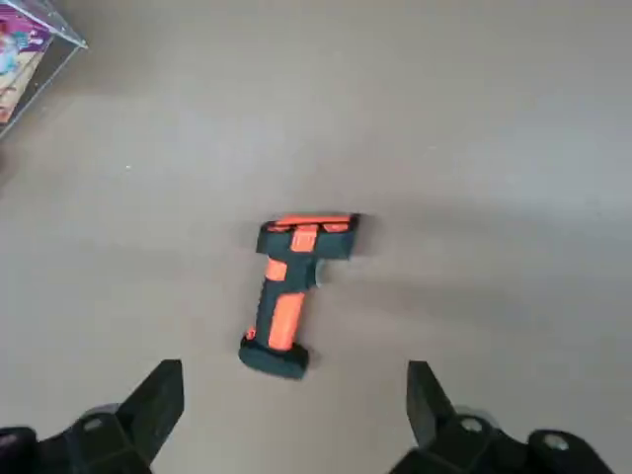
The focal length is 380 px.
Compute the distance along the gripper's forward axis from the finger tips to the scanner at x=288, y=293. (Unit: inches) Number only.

9.9

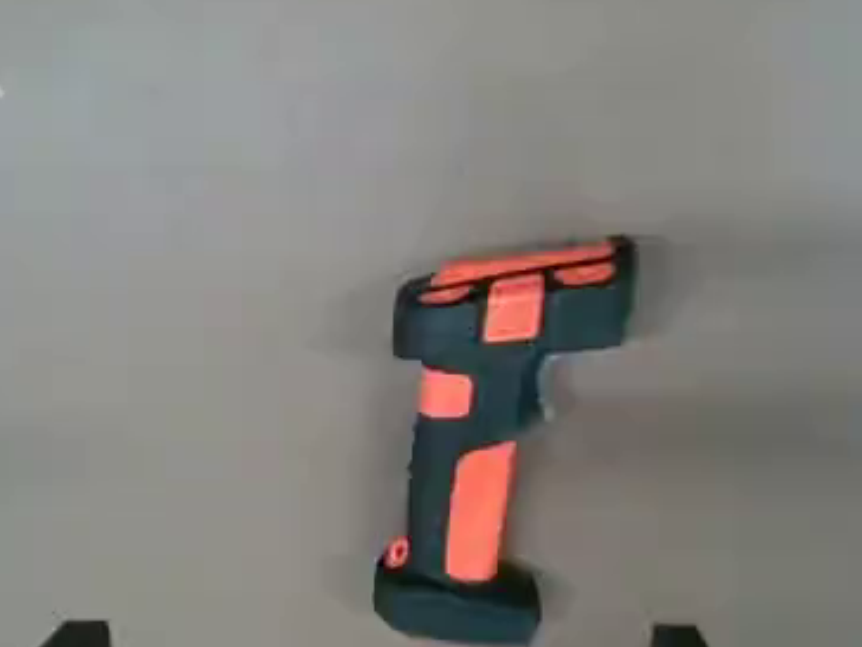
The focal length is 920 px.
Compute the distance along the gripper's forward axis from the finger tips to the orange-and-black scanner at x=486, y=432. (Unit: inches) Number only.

9.3

